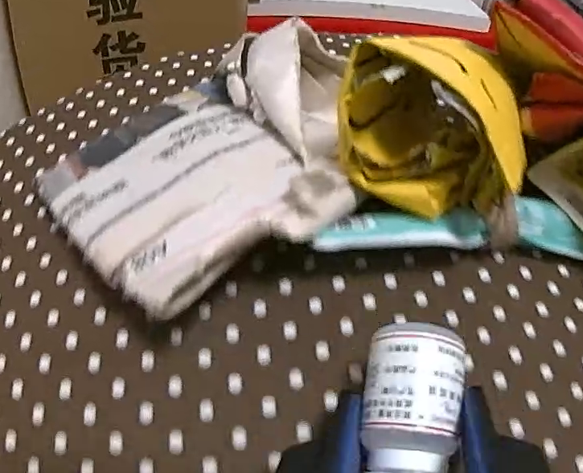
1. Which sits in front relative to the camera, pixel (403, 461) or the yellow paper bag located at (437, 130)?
Pixel (403, 461) is closer.
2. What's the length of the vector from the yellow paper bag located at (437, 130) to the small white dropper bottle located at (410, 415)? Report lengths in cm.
Estimated: 9.3 cm.
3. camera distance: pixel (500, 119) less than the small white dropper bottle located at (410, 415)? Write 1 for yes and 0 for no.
0
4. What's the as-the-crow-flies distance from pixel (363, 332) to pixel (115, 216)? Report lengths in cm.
Around 8.6 cm.
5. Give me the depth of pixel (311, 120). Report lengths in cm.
It's about 20.5 cm away.
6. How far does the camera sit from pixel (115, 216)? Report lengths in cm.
Roughly 15.1 cm from the viewpoint.
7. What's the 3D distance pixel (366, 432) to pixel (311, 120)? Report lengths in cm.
roughly 13.6 cm
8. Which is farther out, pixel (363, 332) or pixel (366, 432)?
Pixel (363, 332) is the more distant one.
